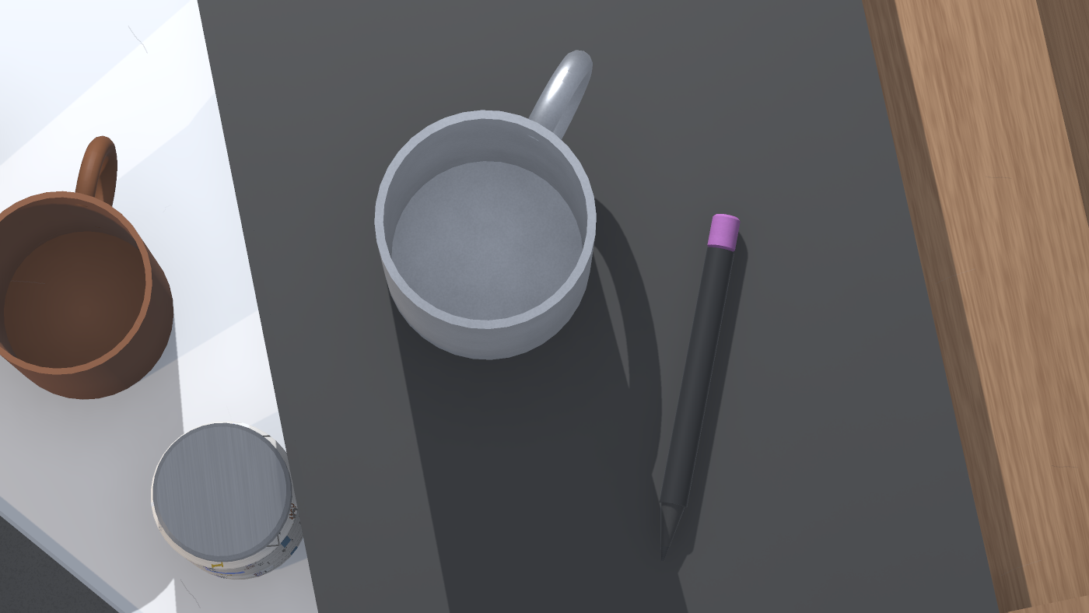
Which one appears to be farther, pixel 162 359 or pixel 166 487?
pixel 162 359

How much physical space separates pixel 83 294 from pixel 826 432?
0.600 metres

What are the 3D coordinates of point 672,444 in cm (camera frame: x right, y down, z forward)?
(4.6, 5.0, 125.3)

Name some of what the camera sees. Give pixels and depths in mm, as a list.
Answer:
- jar (227, 500): 1635 mm

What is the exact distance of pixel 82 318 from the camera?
1.754m

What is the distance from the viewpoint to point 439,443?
1.260 metres

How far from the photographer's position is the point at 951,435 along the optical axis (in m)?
1.262

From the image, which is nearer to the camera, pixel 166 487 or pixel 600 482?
pixel 600 482

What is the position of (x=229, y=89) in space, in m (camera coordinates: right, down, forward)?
(-0.116, -0.080, 1.278)

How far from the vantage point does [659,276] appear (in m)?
1.270

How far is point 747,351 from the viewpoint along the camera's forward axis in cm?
126.6

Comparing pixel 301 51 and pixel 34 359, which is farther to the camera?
pixel 34 359

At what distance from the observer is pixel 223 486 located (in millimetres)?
1636

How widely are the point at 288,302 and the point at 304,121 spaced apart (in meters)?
0.067

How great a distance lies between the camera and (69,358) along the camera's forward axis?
5.744 feet

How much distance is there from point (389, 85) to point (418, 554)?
6.84 inches

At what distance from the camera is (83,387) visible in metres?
1.701
